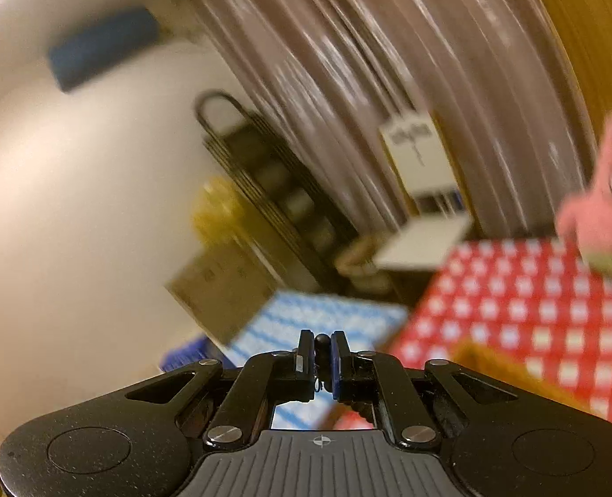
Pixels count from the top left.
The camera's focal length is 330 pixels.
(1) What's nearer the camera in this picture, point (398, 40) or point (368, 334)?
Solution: Point (368, 334).
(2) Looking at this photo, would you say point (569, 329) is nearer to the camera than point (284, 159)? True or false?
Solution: True.
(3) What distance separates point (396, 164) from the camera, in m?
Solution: 1.6 metres.
